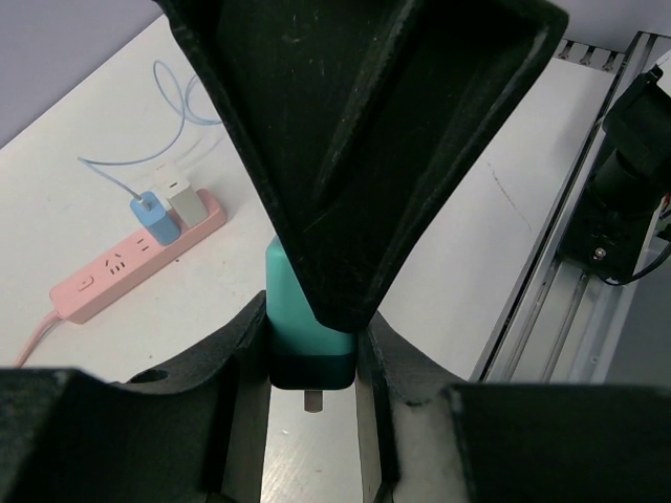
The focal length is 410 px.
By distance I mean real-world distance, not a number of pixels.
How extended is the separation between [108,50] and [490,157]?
0.618 meters

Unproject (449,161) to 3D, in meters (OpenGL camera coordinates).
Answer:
(0.023, 0.019, -0.083)

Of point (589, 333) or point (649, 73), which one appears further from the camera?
point (589, 333)

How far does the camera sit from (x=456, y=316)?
1.330ft

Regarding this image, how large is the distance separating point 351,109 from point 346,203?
0.067 ft

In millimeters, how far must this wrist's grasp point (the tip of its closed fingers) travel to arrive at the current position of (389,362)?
63

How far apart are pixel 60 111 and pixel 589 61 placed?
776mm

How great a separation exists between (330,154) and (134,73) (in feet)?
2.246

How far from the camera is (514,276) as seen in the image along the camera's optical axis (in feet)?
1.374

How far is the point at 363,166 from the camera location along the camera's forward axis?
0.288ft

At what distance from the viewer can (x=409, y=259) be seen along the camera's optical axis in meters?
0.439

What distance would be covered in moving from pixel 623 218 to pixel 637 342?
126mm

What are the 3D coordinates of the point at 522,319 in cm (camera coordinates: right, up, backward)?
(18.3, -6.3, -39.7)

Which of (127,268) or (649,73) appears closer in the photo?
(649,73)

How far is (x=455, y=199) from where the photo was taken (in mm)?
468

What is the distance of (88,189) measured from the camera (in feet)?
1.754

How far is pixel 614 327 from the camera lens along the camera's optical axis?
0.383m

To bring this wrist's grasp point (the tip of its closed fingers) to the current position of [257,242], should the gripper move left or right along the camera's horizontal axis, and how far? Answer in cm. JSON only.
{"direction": "left", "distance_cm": 8.1}

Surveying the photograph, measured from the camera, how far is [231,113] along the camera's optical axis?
82 millimetres

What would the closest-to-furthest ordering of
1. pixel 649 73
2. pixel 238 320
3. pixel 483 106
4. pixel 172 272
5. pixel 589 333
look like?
pixel 483 106 → pixel 238 320 → pixel 649 73 → pixel 589 333 → pixel 172 272

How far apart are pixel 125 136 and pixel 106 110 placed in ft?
0.237

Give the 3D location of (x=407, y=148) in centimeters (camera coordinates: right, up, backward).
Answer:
(1.5, 2.2, -8.6)

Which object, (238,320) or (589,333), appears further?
(589,333)

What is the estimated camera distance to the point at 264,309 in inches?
4.88

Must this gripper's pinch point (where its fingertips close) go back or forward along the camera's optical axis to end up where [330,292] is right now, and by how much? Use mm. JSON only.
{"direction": "back", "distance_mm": 46}

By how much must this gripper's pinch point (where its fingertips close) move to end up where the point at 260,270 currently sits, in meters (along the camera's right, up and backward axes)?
(-0.075, -0.001, -0.302)

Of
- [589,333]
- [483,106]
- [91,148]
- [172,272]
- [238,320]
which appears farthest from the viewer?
[91,148]
